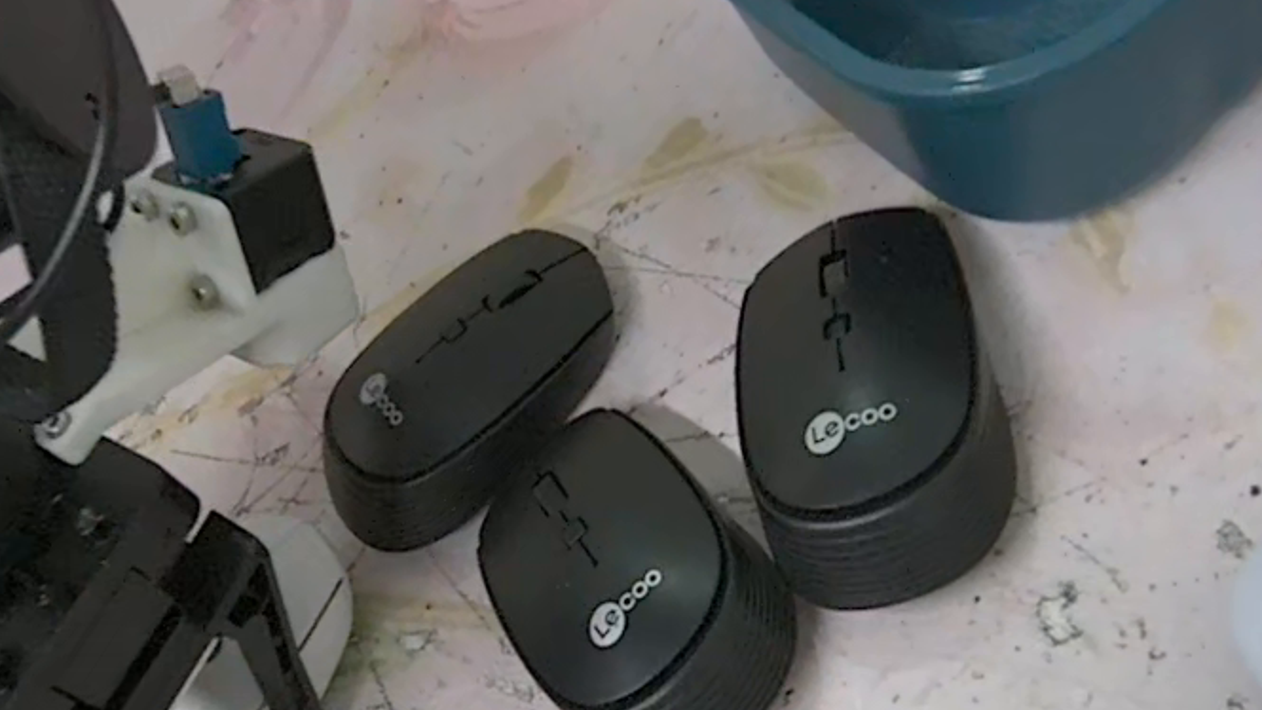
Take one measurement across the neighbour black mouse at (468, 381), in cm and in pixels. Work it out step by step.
Physical size ≈ 9.5 cm
Edges: (339, 512), (592, 258)
Size in pixels = √((592 - 339)² + (512 - 258)²) = 359 px
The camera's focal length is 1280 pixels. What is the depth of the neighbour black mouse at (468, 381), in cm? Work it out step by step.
Distance from the camera = focal length · physical size / size in pixels = 1280 · 9.5 / 359 = 33.9 cm
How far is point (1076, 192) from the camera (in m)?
0.287
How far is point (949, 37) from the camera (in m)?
0.339
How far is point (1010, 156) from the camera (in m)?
0.270
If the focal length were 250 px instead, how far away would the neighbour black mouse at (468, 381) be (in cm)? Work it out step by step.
Distance from the camera = focal length · physical size / size in pixels = 250 · 9.5 / 359 = 6.6 cm
